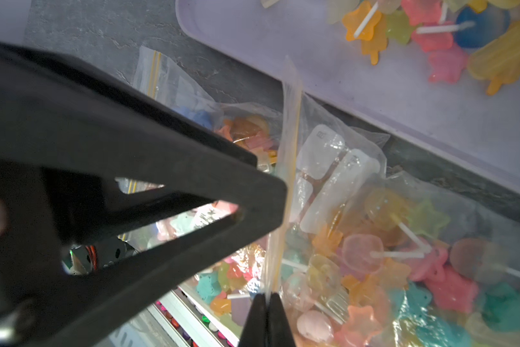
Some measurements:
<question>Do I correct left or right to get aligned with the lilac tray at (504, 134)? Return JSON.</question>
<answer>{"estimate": "right"}</answer>
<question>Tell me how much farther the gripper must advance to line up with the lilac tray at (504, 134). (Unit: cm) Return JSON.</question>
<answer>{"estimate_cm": 5.3}</answer>
